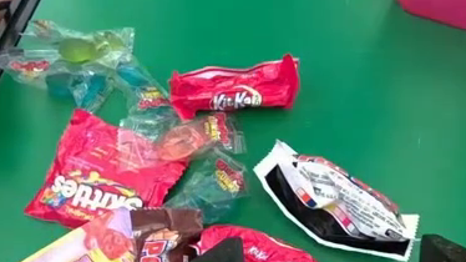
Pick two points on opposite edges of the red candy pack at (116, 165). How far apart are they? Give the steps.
True size ≈ 5.8 cm
Edge pixels: (89, 220), (132, 134)
Size in the image = √((132 − 89)² + (220 − 134)²) = 96 px
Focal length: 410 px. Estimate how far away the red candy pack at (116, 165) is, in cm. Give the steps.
Depth = focal length × true size / size in the image = 410 × 5.8 / 96 = 24.8 cm
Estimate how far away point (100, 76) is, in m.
0.270
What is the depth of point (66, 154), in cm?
25.2
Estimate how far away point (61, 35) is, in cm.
26.9
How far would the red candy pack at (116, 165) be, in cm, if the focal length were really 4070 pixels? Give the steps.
Depth = focal length × true size / size in the image = 4070 × 5.8 / 96 = 245.9 cm
